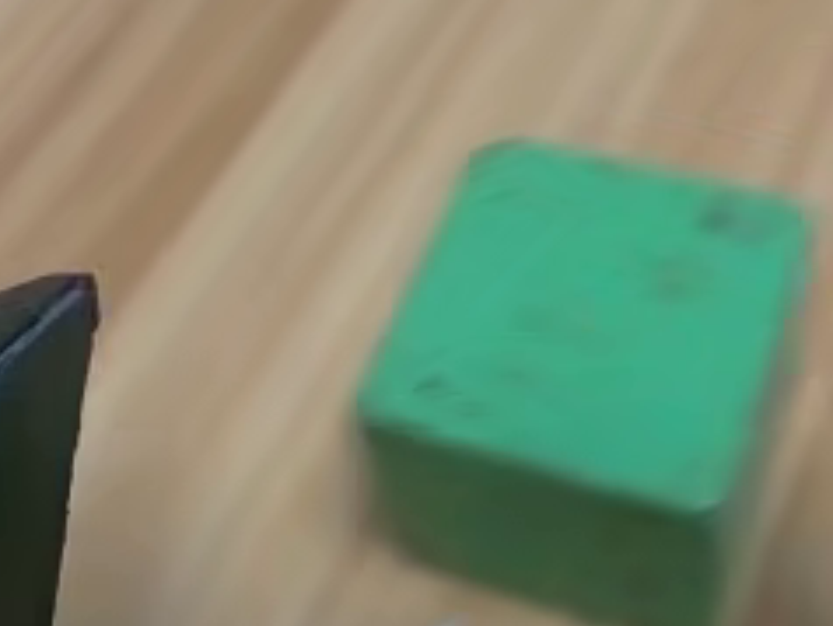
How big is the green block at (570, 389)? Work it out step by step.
Actual span ≈ 5.1 cm
Endpoints: (526, 595), (621, 161)
Span in the image = √((621 − 526)² + (595 − 161)²) = 444 px
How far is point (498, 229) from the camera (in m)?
0.150
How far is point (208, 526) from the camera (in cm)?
18.0
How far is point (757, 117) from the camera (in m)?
0.206
